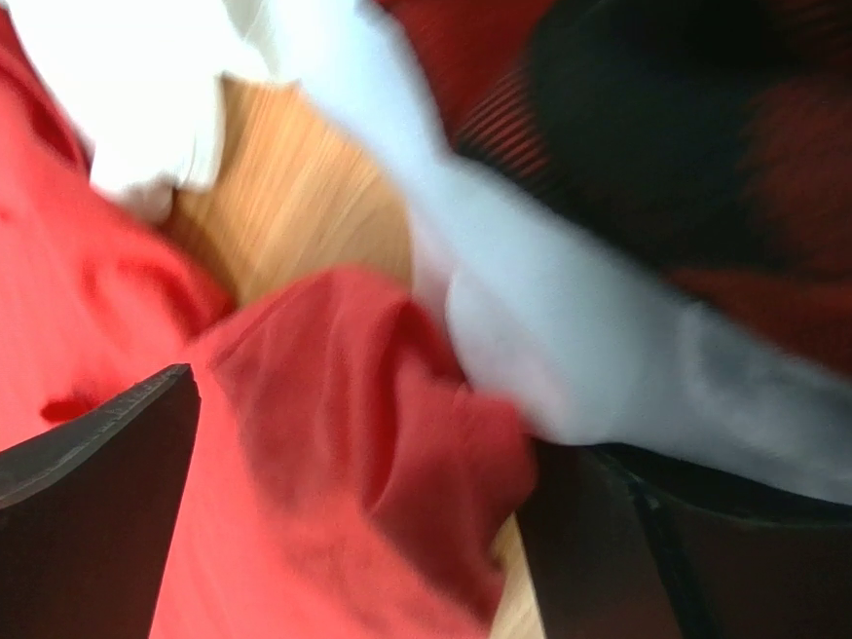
Query: what's the side-to-side gap from the fingers to the red T-shirt at <13, 301>
A rough figure will do. Answer in a sentence.
Result: Measured sideways from the fingers, the position of the red T-shirt at <13, 301> is 15 cm left.
Query: Along the gripper's axis, how far is the red T-shirt at <13, 301> ahead of the jaws? A rough figure will do. Answer in a sentence.
Result: Along the tool axis, the red T-shirt at <13, 301> sits beyond the tool tip by 10 cm.
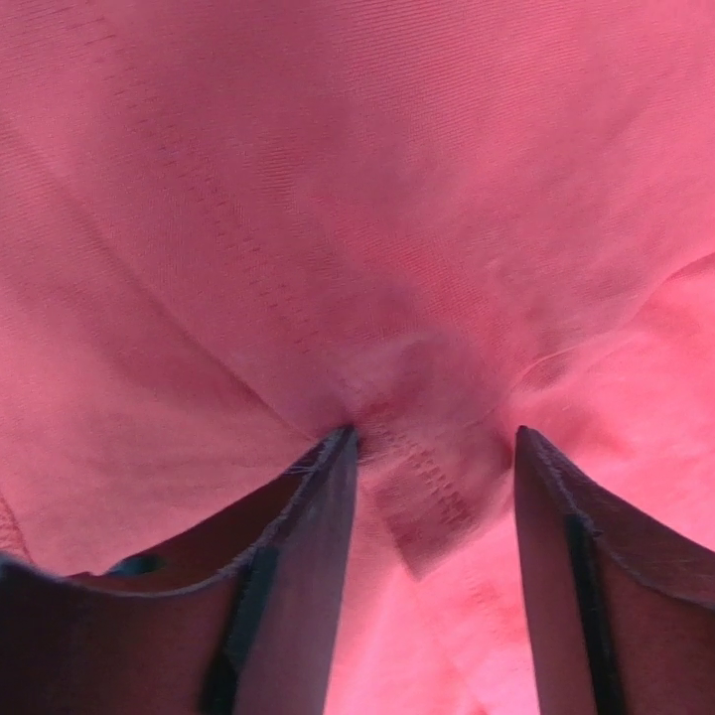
Query: what's the side-to-side gap from the fingers to the red cloth at <195, 229>
A rough figure will do. Answer in a sentence.
Result: Measured sideways from the fingers, the position of the red cloth at <195, 229> is 4 cm left.
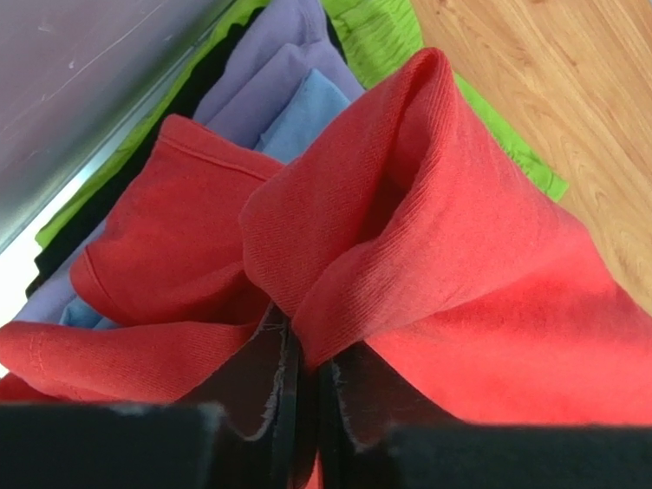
Query: what's the side-to-side gap from the fingers to the green cloth at <377, 26>
A rough figure will do. Answer in a sentence.
Result: Measured sideways from the fingers, the position of the green cloth at <377, 26> is 4 cm right.
